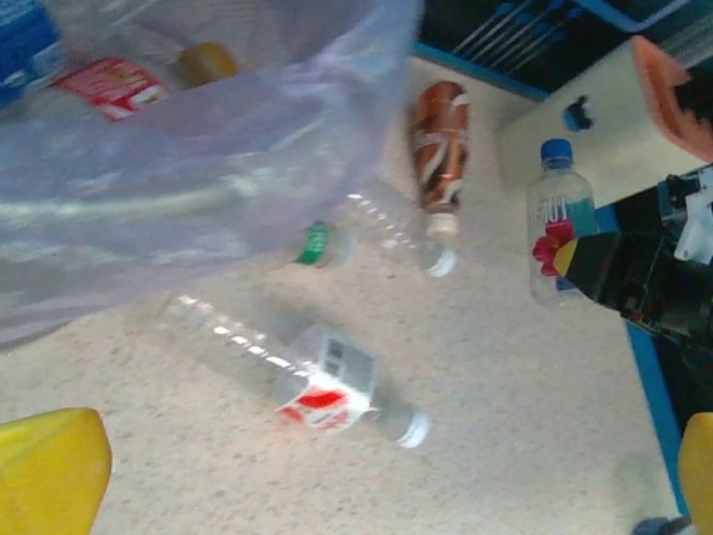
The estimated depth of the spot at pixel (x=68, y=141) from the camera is 5 in.
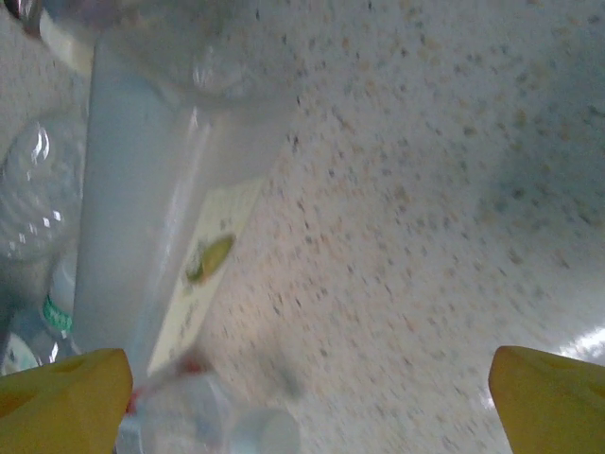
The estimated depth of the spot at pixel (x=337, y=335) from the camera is 7 in.
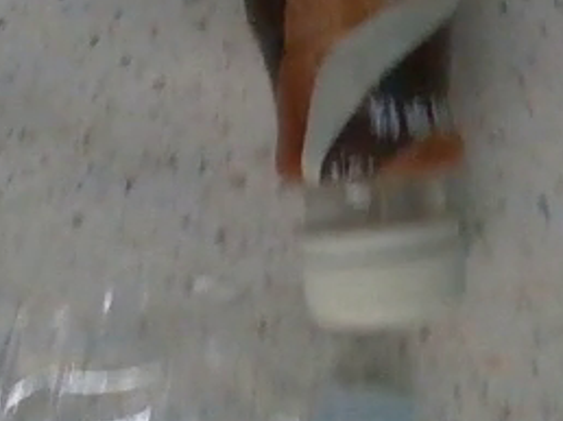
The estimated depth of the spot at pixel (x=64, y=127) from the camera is 8 in.
